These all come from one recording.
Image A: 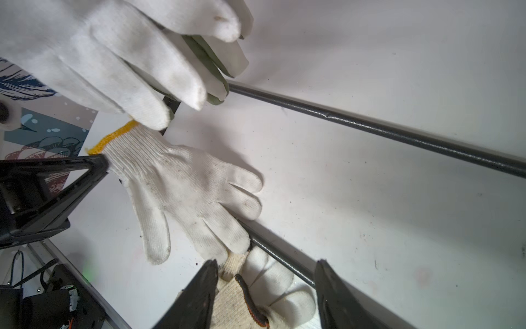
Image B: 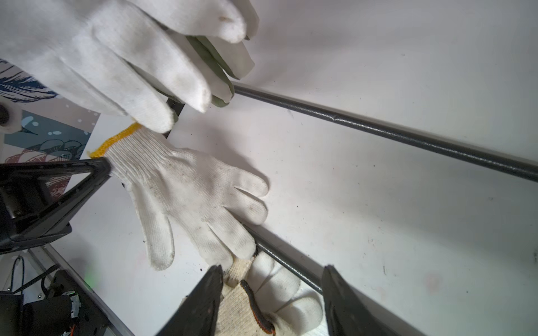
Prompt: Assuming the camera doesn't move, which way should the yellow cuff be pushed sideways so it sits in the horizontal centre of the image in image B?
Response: right

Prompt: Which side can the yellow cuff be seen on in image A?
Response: left

